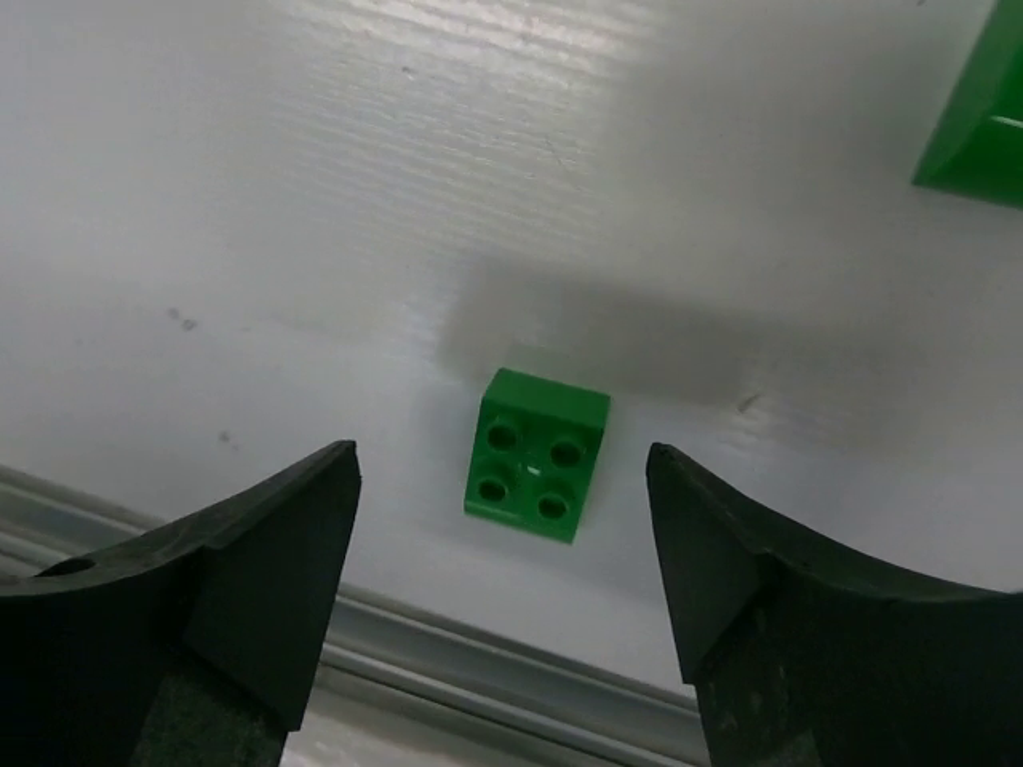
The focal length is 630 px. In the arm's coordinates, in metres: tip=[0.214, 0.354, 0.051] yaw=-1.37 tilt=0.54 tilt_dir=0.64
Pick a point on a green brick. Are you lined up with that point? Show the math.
Green brick: pixel (537, 427)
Going straight down, the gripper lands at: (513, 439)
Error right in the picture ≈ 0.006 m
Error up in the picture ≈ 0.003 m
Picture right, in the arm's axes = (cos(yaw), sin(yaw)) = (cos(-1.37), sin(-1.37)) = (0.199, -0.980)
Picture up, in the arm's axes = (-sin(yaw), cos(yaw)) = (0.980, 0.199)
Move = error right × picture right + error up × picture up = 0.006 × (0.199, -0.980) + 0.003 × (0.980, 0.199) = (0.004, -0.005) m
Target = tip + move = (0.214, 0.354) + (0.004, -0.005) = (0.218, 0.349) m
Length of the move = √(0.004² + (-0.005)²) = 0.006 m
Lined up (within 0.02 m)? 0.006 < 0.02, so yes
